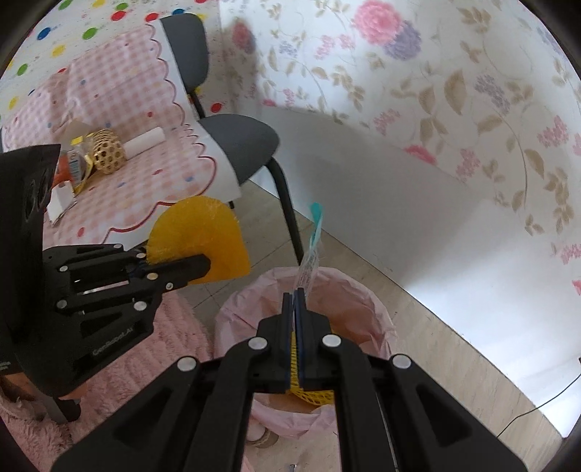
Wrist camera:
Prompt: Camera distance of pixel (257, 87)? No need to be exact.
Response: 607 mm

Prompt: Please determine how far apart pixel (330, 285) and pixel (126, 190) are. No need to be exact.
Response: 369 mm

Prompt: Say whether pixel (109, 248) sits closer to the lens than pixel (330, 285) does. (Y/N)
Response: Y

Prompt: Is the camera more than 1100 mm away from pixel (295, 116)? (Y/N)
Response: N

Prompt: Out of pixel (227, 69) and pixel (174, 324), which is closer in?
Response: pixel (174, 324)

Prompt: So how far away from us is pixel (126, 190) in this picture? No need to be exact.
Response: 262 mm

